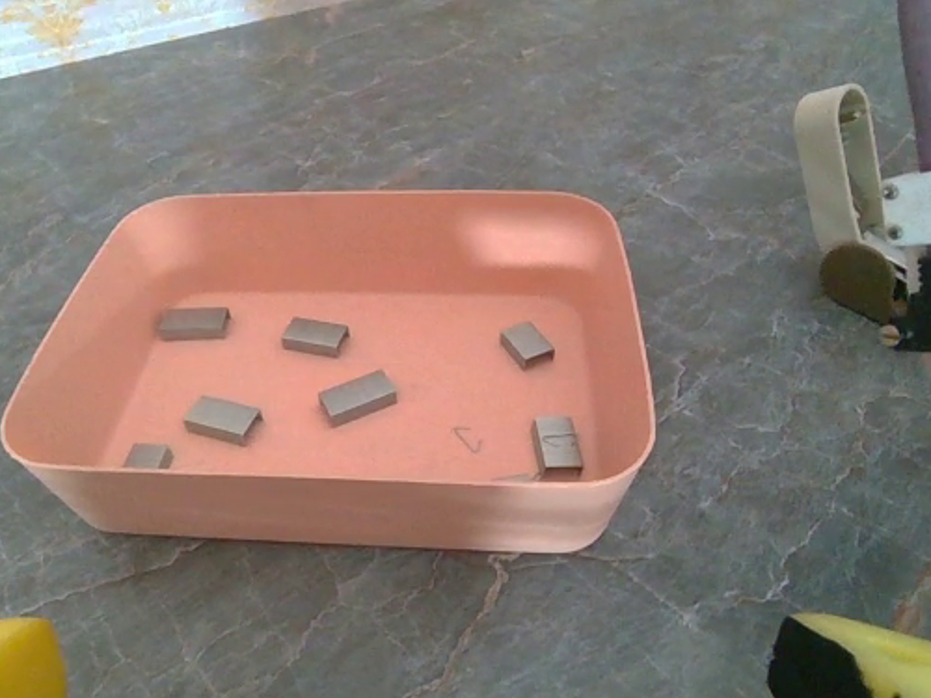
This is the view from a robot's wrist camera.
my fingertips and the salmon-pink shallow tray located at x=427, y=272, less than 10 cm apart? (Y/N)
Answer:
N
